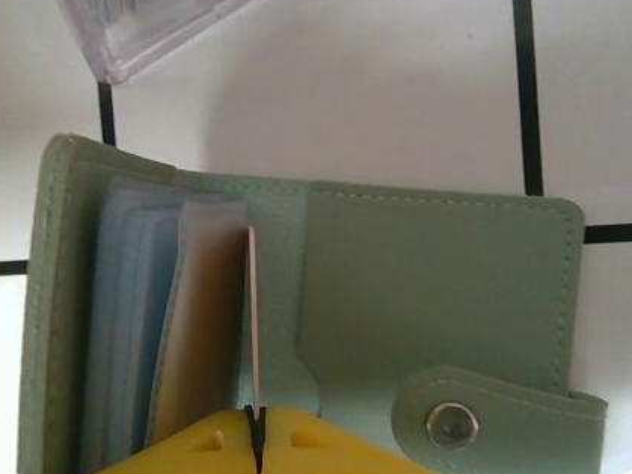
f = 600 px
the way the silver snap has to move sideways to be horizontally centred in the shot: left.
In the camera's frame, moving the card holder at (389, 287) to where the silver snap at (453, 423) is takes 0.010 m to the right, 0.026 m down and 0.010 m back.
